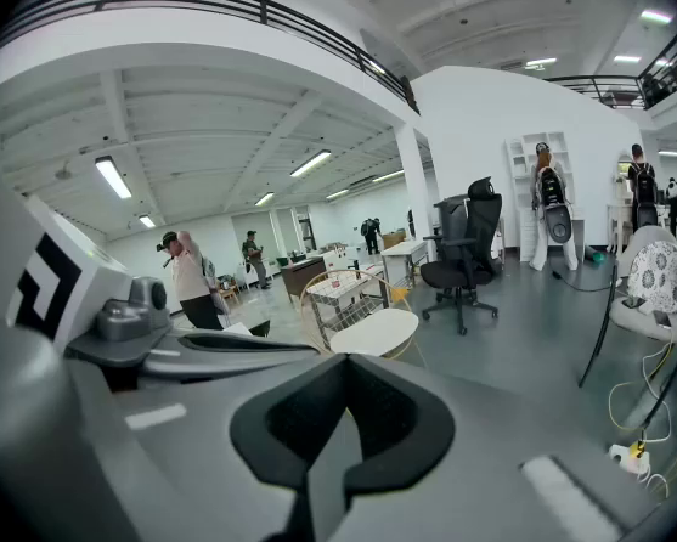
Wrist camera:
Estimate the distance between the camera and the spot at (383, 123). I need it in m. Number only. 2.57
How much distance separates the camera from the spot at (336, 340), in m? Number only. 0.79
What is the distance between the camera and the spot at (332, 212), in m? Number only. 5.30
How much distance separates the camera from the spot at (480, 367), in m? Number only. 0.86
